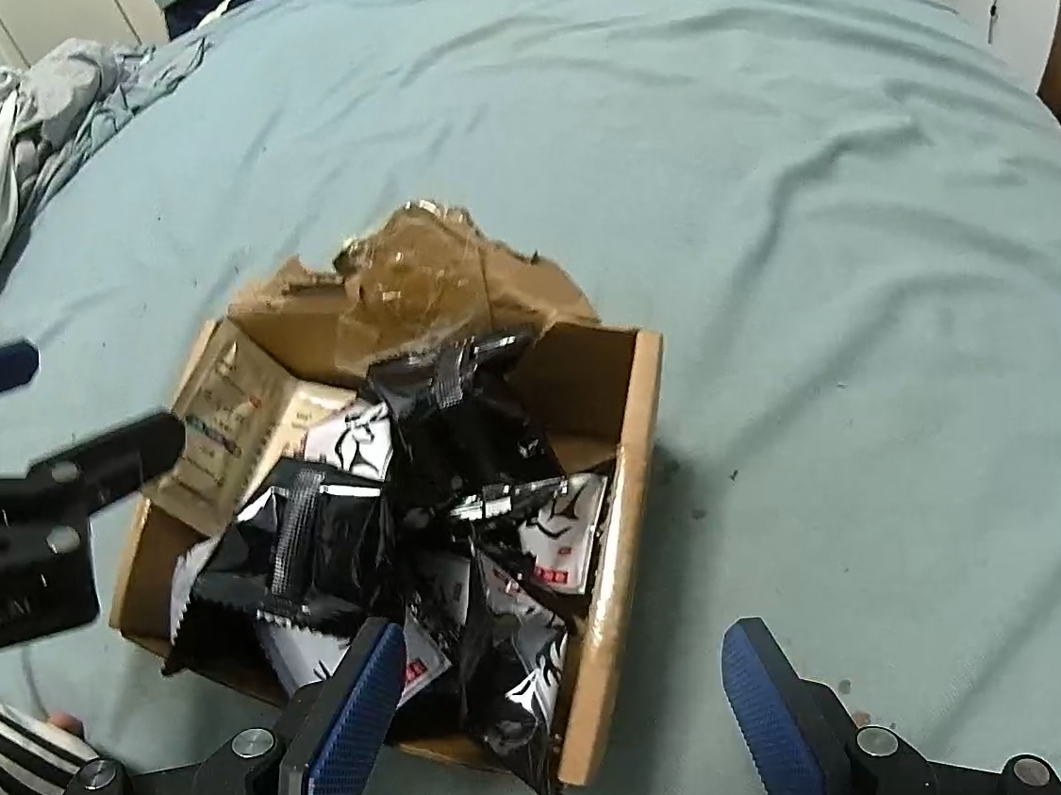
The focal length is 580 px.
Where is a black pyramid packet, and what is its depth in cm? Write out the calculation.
Pixel: (462, 432)
Edges: (444, 345), (482, 489)
Span in pixels = √((482 − 444)² + (489 − 345)²) = 149 px
Actual span ≈ 4.4 cm
Distance = focal length × actual span / span in pixels = 580 × 4.4 / 149 = 17.1 cm
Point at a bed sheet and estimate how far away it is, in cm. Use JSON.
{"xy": [950, 440], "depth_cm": 20.1}
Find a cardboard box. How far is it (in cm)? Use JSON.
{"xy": [588, 381], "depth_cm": 18.7}
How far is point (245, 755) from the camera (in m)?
0.072
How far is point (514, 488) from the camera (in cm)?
17.1
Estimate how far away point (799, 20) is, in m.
0.352
